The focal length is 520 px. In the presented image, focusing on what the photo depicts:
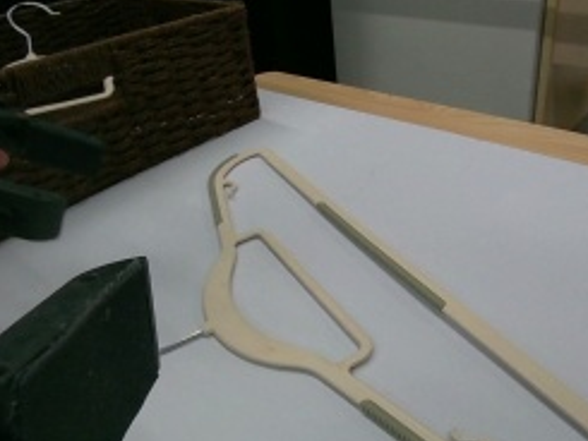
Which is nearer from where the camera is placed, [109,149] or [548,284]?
[548,284]

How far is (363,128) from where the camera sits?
1.721ft

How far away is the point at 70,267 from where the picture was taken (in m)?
0.401

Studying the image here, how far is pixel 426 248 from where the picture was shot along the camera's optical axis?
349mm

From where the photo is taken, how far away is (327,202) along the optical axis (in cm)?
41.0

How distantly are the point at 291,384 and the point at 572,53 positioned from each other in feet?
4.619

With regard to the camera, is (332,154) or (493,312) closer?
(493,312)

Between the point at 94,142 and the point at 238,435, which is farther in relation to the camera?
the point at 94,142

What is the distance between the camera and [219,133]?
555 mm

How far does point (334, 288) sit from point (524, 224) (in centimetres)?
14.3

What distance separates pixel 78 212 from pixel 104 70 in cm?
12.2

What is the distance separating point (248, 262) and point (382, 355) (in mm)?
128

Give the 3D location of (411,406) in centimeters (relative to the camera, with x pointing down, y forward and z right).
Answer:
(9.1, 24.8, 5.8)

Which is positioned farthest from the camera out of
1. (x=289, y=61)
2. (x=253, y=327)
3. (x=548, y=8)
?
(x=289, y=61)

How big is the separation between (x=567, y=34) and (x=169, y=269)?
4.445 ft

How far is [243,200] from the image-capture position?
441 mm

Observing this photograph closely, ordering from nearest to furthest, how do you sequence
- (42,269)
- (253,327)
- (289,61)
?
(253,327)
(42,269)
(289,61)

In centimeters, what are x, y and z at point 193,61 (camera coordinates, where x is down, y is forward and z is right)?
(-15.0, 50.9, -9.3)

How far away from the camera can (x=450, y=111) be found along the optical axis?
57.4 cm

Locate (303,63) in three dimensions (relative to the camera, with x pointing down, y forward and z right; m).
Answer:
(-0.476, 1.607, 0.033)

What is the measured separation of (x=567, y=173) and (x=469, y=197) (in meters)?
0.084

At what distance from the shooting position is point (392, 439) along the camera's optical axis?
0.771 feet

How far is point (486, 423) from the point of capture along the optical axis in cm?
23.3
